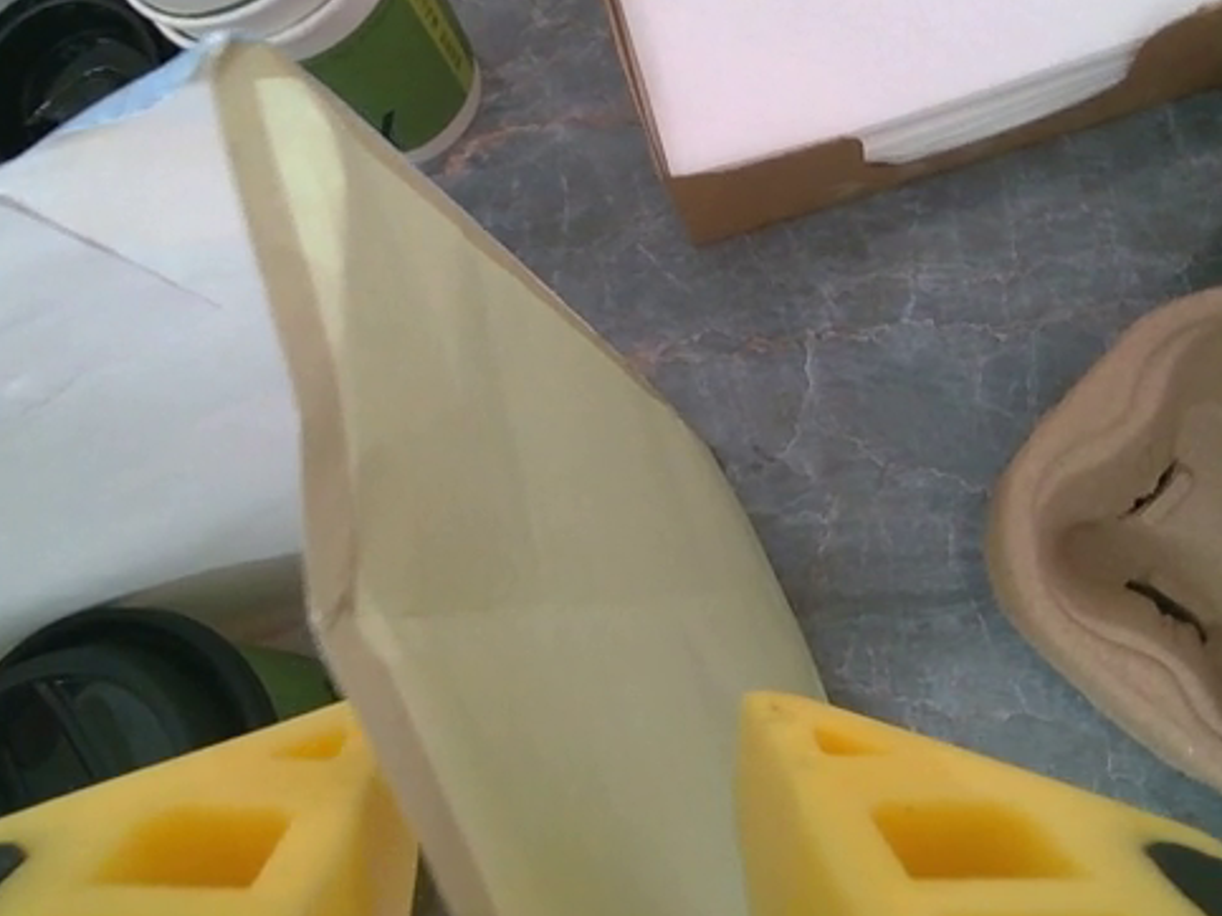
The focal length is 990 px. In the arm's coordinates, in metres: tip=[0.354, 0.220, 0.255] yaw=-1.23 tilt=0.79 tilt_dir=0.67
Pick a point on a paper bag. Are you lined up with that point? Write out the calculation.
Paper bag: at (550, 611)
Spot straight below the gripper: (578, 735)
Gap right in the image ~ -0.006 m
Gap up in the image ~ 0.012 m
Image right, in the arm's axes = (cos(yaw), sin(yaw)) = (cos(-1.23), sin(-1.23)) = (0.334, -0.942)
Image up, in the arm's axes = (-sin(yaw), cos(yaw)) = (0.942, 0.334)
Move = gap right * image right + gap up * image up = -0.006 * (0.334, -0.942) + 0.012 * (0.942, 0.334) = (0.009, 0.010) m
New position = tip + move = (0.354, 0.220) + (0.009, 0.010) = (0.363, 0.230) m
Distance to move = sqrt(0.009**2 + 0.010**2) = 0.013 m
Lined up (within 0.02 m)? 0.013 < 0.02, so yes
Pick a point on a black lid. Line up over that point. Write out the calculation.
Black lid: at (104, 694)
Spot straight below the gripper: (578, 735)
Gap right in the image ~ -0.143 m
Gap up in the image ~ -0.002 m
Image right, in the arm's axes = (cos(yaw), sin(yaw)) = (cos(-1.23), sin(-1.23)) = (0.334, -0.942)
Image up, in the arm's axes = (-sin(yaw), cos(yaw)) = (0.942, 0.334)
Move = gap right * image right + gap up * image up = -0.143 * (0.334, -0.942) + (-0.002) * (0.942, 0.334) = (-0.050, 0.134) m
New position = tip + move = (0.354, 0.220) + (-0.050, 0.134) = (0.304, 0.354) m
Distance to move = sqrt((-0.050)**2 + 0.134**2) = 0.143 m
Lined up before moving (within 0.02 m)? 0.143 >= 0.02, so no
